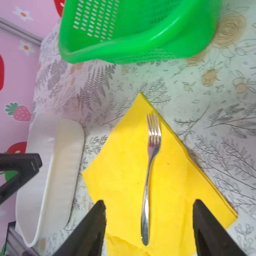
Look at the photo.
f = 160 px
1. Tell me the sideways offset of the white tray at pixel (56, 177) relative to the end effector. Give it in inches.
left by 6.7
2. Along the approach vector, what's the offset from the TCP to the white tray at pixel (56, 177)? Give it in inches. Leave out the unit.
6.2
